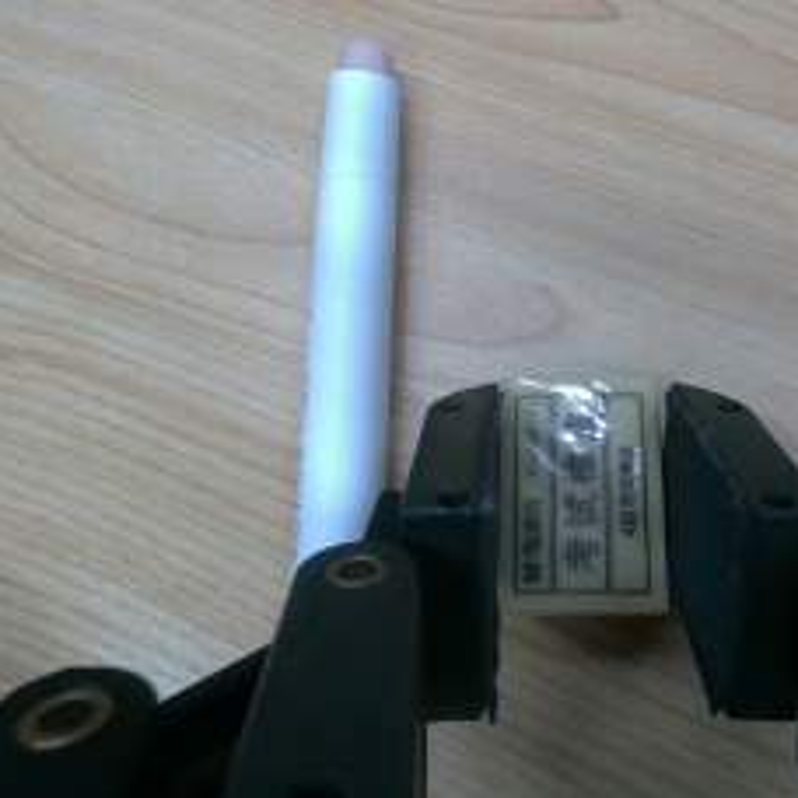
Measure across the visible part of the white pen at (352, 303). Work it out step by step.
Actual span: about 1.3 cm
Edges: (308, 301), (392, 306)
Span in the image = sqrt((392 - 308)^2 + (306 - 301)^2) = 84 px
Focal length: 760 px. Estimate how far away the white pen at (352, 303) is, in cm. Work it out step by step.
Distance = focal length * actual span / span in the image = 760 * 1.3 / 84 = 11.8 cm
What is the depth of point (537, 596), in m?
0.092
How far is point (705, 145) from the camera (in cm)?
13.3
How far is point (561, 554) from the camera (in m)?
0.089
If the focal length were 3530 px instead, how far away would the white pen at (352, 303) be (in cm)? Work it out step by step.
Distance = focal length * actual span / span in the image = 3530 * 1.3 / 84 = 54.6 cm
